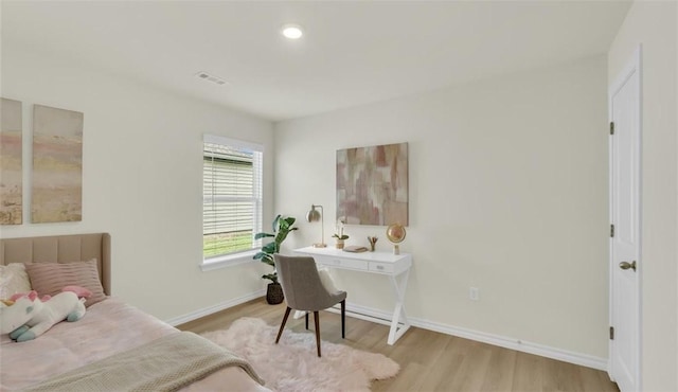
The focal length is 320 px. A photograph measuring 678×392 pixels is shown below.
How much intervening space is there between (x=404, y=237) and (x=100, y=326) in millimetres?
2549

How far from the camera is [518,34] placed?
2.16m

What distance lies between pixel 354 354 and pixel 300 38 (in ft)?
8.18

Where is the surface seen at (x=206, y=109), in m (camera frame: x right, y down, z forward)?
(-1.52, -0.98, 3.64)

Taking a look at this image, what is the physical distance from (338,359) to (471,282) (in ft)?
4.70

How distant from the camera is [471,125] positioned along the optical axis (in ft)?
9.97

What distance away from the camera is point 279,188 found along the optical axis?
14.7ft

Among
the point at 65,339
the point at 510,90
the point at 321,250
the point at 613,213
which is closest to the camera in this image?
the point at 65,339

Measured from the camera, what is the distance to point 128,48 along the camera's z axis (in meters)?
2.36

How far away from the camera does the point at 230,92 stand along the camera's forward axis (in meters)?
3.31

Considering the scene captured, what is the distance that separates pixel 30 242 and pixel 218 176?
5.91ft

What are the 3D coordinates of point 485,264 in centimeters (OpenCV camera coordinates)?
(136, 63, 296)

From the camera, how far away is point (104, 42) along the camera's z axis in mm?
2287

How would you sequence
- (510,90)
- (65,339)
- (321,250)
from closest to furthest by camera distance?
1. (65,339)
2. (510,90)
3. (321,250)

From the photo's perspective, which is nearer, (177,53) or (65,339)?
(65,339)

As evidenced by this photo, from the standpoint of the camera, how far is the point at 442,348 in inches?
111

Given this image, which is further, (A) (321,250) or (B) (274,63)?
(A) (321,250)

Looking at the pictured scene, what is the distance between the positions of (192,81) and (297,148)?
1603 mm

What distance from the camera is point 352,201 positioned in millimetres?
3744

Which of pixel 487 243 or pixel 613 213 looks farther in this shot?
pixel 487 243

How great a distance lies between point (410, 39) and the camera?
2.22m

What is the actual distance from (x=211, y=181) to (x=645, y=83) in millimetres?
3756

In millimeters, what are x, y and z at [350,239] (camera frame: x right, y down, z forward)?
(133, 525, 3807)
